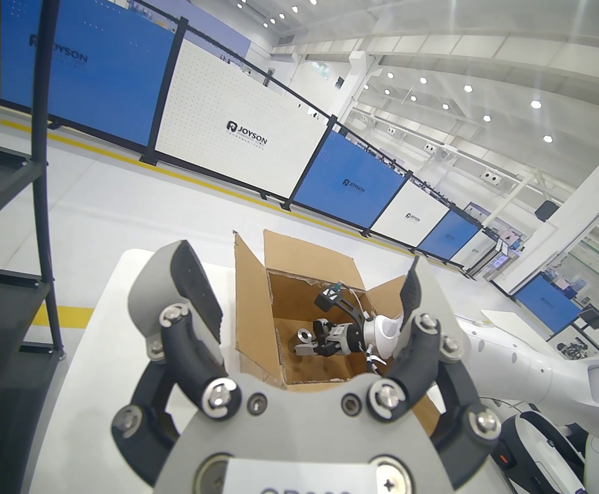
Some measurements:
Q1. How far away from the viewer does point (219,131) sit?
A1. Approximately 2.06 m.

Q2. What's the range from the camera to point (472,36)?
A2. Approximately 3.99 m.

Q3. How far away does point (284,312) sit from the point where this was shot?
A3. Approximately 0.58 m.

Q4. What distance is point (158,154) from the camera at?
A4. Approximately 2.01 m.

